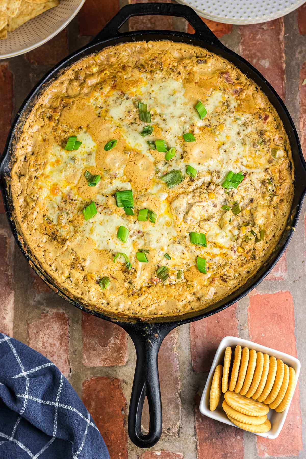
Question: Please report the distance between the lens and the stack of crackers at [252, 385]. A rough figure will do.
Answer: Close to 0.64 m.

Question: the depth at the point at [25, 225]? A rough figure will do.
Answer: Close to 0.63 m.

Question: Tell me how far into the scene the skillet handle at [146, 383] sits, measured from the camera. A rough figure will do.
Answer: About 0.60 m.

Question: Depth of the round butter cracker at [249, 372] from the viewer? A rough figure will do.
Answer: The depth is 0.65 m.

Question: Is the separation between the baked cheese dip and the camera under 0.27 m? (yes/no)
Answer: No.

